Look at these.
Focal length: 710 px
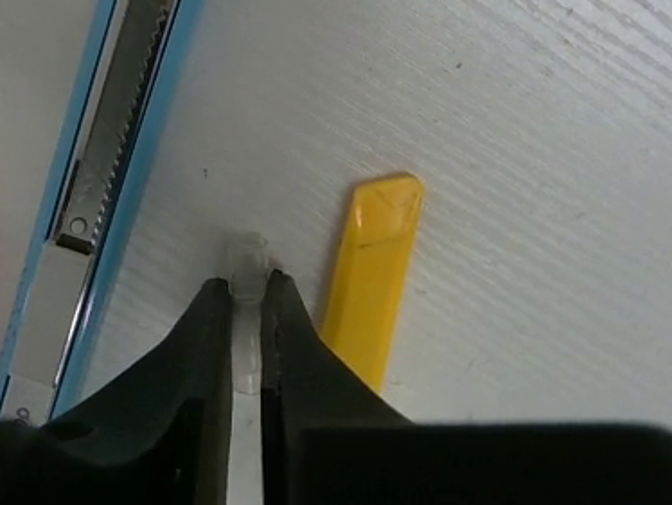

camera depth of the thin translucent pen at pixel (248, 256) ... 0.146 m
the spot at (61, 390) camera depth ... 0.149 m
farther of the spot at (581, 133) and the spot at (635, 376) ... the spot at (635, 376)
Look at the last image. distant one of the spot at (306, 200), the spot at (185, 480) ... the spot at (306, 200)
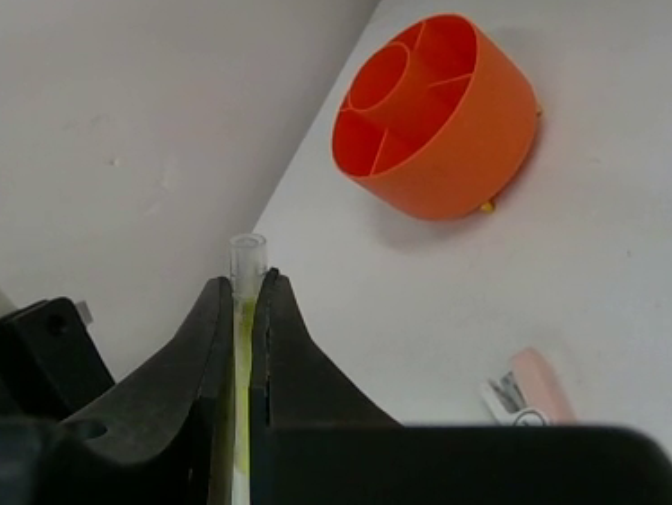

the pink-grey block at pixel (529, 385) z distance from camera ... 0.437 m
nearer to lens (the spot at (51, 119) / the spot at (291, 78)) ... the spot at (51, 119)
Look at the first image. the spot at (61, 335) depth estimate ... 0.142 m
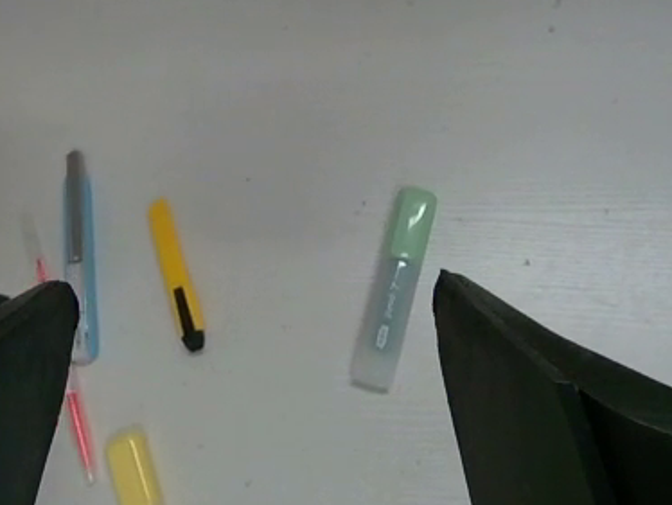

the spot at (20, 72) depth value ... 0.493 m
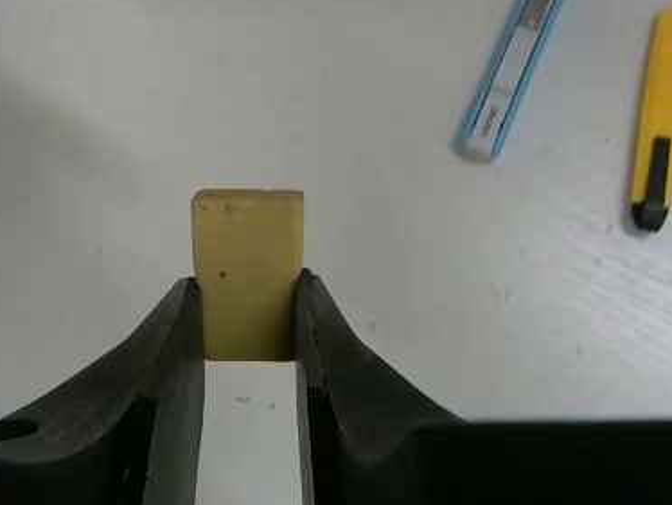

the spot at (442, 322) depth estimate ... 0.302 m
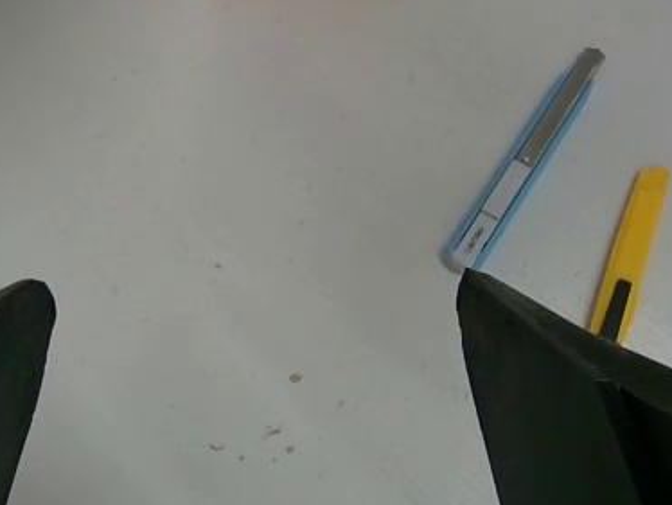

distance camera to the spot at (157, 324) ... 0.360 m
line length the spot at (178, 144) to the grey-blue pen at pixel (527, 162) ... 0.186 m
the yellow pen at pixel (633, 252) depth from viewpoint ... 0.342 m
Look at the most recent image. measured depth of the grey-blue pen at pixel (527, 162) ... 0.359 m
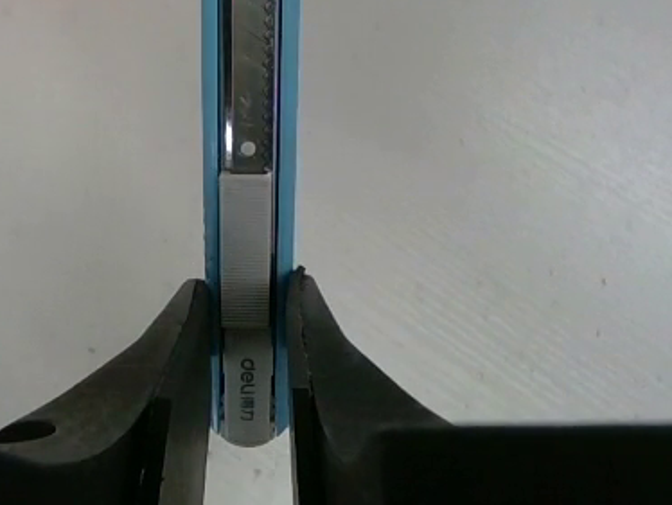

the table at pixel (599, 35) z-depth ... 0.298 m
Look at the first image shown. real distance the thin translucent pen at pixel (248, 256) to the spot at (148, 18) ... 0.051 m
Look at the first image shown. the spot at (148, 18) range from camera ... 0.122 m
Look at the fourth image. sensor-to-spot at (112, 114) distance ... 0.337 m
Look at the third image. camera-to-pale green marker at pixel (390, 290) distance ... 0.424 m
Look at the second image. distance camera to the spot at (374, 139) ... 0.580 m
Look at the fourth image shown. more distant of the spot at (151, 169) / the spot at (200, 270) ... the spot at (151, 169)
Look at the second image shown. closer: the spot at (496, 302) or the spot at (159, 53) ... the spot at (496, 302)
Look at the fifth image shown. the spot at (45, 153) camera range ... 0.396 m
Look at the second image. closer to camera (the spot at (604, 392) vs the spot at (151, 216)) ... the spot at (604, 392)
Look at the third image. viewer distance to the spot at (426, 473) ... 0.402 m
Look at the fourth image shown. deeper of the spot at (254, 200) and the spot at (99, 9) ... the spot at (99, 9)
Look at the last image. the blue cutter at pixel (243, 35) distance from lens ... 0.127 m
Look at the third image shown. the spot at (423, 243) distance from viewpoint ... 0.431 m
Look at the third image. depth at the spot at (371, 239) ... 0.436 m
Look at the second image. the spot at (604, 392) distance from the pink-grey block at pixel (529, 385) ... 0.041 m
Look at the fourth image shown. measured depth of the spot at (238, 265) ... 0.140 m
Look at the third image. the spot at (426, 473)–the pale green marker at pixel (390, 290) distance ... 0.103 m
